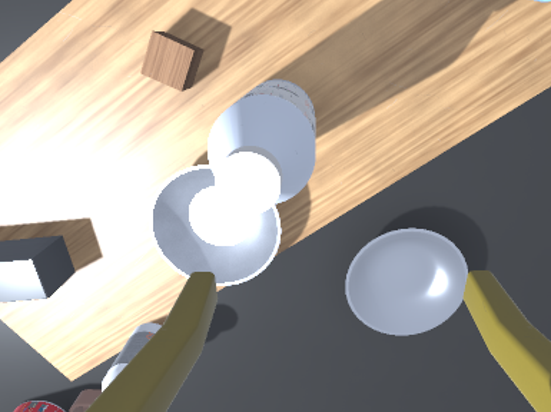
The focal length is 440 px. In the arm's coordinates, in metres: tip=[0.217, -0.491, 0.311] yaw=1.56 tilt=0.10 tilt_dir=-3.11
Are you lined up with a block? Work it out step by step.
Block: pixel (172, 60)
Going straight down, the gripper lands at: (324, 138)
Error right in the image ≈ -0.116 m
Error up in the image ≈ 0.064 m
Image right, in the arm's axes = (cos(yaw), sin(yaw)) = (cos(1.56), sin(1.56)) = (0.011, 1.000)
Image up, in the arm's axes = (-sin(yaw), cos(yaw)) = (-1.000, 0.011)
Move = error right · image right + error up · image up = -0.116 · (0.011, 1.000) + 0.064 · (-1.000, 0.011) = (-0.065, -0.115) m
Goal = tip + move = (0.217, -0.491) + (-0.065, -0.115) = (0.152, -0.606) m
Length of the move = √((-0.065)² + (-0.115)²) = 0.132 m
Lined up (within 0.02 m)? 0.132 ≥ 0.02, so no
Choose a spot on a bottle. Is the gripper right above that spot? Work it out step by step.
Bottle: pixel (268, 130)
Going straight down, the gripper lands at: (324, 138)
Error right in the image ≈ -0.033 m
Error up in the image ≈ 0.036 m
Image right, in the arm's axes = (cos(yaw), sin(yaw)) = (cos(1.56), sin(1.56)) = (0.011, 1.000)
Image up, in the arm's axes = (-sin(yaw), cos(yaw)) = (-1.000, 0.011)
Move = error right · image right + error up · image up = -0.033 · (0.011, 1.000) + 0.036 · (-1.000, 0.011) = (-0.036, -0.033) m
Goal = tip + move = (0.217, -0.491) + (-0.036, -0.033) = (0.181, -0.524) m
Length of the move = √((-0.036)² + (-0.033)²) = 0.049 m
Lined up (within 0.02 m)? 0.049 ≥ 0.02, so no
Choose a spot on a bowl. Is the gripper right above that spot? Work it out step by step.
Bowl: pixel (209, 229)
Going straight down, the gripper lands at: (324, 138)
Error right in the image ≈ -0.108 m
Error up in the image ≈ -0.085 m
Image right, in the arm's axes = (cos(yaw), sin(yaw)) = (cos(1.56), sin(1.56)) = (0.011, 1.000)
Image up, in the arm's axes = (-sin(yaw), cos(yaw)) = (-1.000, 0.011)
Move = error right · image right + error up · image up = -0.108 · (0.011, 1.000) + (-0.085) · (-1.000, 0.011) = (0.084, -0.109) m
Goal = tip + move = (0.217, -0.491) + (0.084, -0.109) = (0.301, -0.600) m
Length of the move = √(0.084² + (-0.109)²) = 0.138 m
Lined up (within 0.02 m)? 0.138 ≥ 0.02, so no
